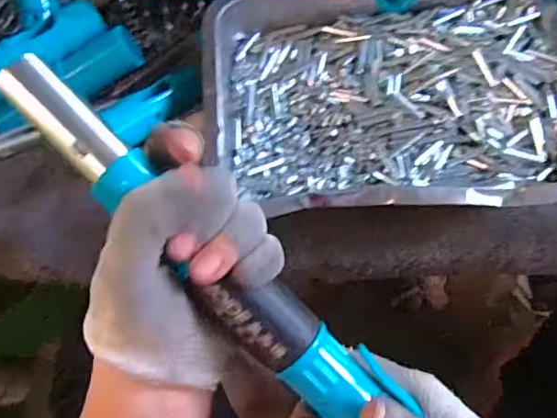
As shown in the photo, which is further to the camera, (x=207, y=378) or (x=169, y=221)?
(x=207, y=378)

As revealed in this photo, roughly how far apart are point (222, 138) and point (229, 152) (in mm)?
11

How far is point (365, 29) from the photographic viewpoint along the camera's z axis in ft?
1.302

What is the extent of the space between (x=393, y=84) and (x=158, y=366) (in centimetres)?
25.6

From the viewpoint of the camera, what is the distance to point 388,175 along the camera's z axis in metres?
0.347

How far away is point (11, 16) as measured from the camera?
0.422m

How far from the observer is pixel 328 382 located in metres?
0.234

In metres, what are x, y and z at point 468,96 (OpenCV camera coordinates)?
(0.133, -0.077, 0.360)

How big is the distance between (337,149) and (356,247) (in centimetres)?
7.1

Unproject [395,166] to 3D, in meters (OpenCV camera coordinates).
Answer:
(0.080, -0.027, 0.350)

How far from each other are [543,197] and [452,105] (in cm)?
9.0

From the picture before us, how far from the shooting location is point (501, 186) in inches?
13.01

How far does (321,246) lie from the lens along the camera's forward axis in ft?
1.208

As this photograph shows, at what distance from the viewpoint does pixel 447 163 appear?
13.72 inches

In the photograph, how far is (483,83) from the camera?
14.21 inches

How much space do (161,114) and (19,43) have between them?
0.375ft

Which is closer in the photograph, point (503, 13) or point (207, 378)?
point (207, 378)

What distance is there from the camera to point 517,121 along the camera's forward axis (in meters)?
0.349

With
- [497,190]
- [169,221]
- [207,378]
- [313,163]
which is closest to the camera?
[169,221]

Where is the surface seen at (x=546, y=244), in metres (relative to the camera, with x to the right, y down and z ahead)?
(0.196, 0.027, 0.366)

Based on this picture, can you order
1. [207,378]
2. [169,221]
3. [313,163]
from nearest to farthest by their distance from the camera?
1. [169,221]
2. [207,378]
3. [313,163]

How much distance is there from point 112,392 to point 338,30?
0.301 meters
